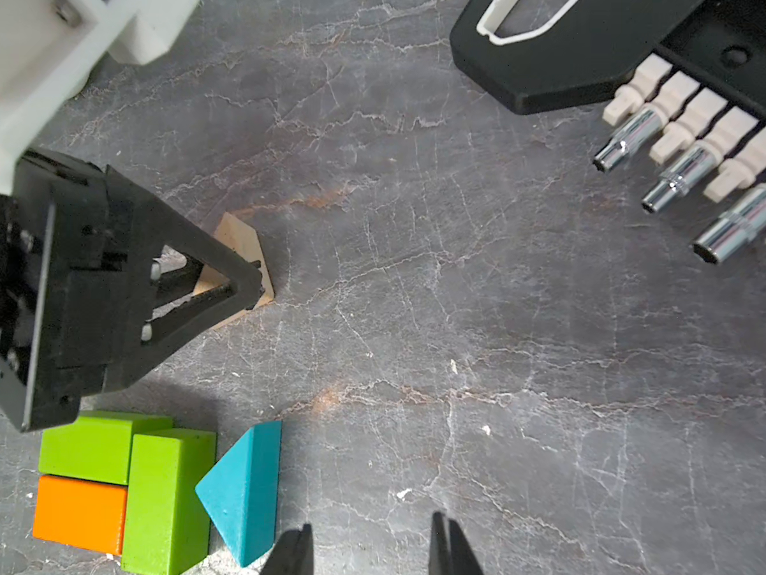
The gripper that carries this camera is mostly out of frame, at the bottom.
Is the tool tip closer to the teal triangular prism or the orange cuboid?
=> teal triangular prism
